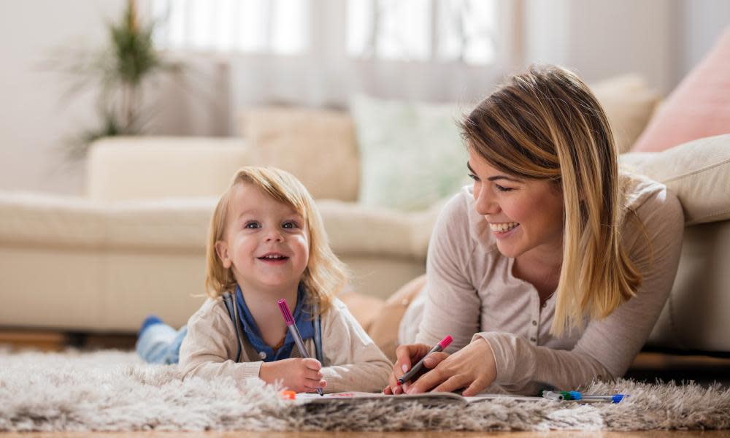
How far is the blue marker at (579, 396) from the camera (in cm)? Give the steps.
Edges: (542, 394), (624, 399)
Actual span across the line of sight ≈ 12.5 cm
Span in pixels = sqrt((624 - 542)^2 + (399 - 394)^2) = 82 px
Focal length ≈ 820 px
Depth = focal length * actual span / span in pixels = 820 * 12.5 / 82 = 125.0 cm
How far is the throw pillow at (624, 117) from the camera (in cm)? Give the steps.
Edges: (598, 81), (629, 150)
Actual span across the line of sight ≈ 26.9 cm
Span in pixels = sqrt((629 - 598)^2 + (150 - 81)^2) = 76 px
Depth = focal length * actual span / span in pixels = 820 * 26.9 / 76 = 290.2 cm
